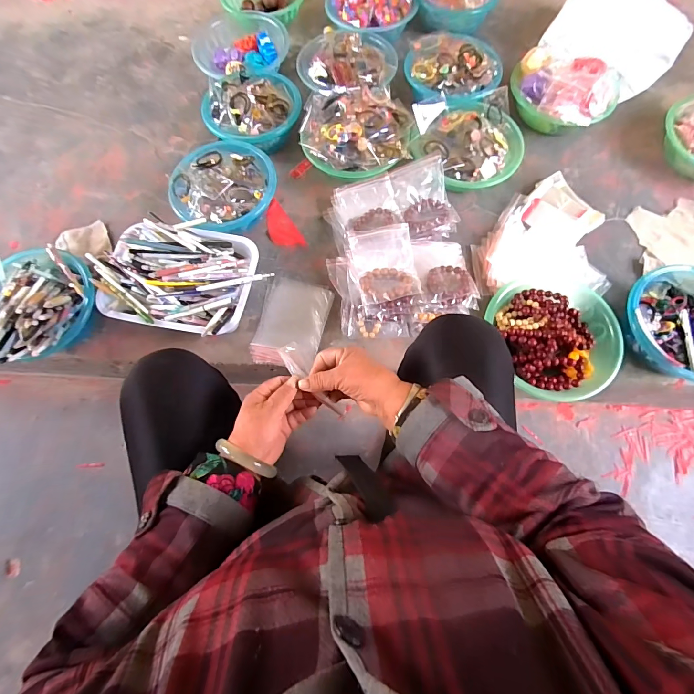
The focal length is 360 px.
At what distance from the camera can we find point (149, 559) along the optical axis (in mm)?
328

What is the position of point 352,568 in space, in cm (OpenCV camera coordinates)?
(0.3, 13.9, 22.8)

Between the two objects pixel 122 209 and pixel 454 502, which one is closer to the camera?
pixel 454 502

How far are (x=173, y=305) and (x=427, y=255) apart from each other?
0.497 meters

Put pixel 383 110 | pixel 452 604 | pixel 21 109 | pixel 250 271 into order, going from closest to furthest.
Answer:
pixel 452 604 < pixel 250 271 < pixel 383 110 < pixel 21 109

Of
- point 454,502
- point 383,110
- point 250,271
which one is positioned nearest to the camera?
point 454,502

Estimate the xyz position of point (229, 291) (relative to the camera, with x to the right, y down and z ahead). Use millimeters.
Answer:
(-222, -105, 687)

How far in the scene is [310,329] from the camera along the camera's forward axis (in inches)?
28.66

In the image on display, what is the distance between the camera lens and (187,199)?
0.756 meters

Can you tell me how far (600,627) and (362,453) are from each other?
2.259 feet

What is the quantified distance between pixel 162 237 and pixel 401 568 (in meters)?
0.711

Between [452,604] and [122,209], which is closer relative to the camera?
[452,604]

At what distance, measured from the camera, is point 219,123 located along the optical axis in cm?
82.3

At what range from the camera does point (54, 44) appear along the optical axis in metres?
1.063

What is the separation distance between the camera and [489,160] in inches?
31.00

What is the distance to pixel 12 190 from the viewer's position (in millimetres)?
860

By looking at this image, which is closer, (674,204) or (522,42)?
(674,204)

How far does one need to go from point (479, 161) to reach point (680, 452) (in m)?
0.799

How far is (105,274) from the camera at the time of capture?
27.64 inches

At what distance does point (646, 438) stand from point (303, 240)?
90.6cm

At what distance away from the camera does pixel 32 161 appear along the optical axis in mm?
902

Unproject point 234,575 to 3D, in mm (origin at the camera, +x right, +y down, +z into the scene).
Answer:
(-78, 158, 251)

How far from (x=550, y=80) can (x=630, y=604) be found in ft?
3.339
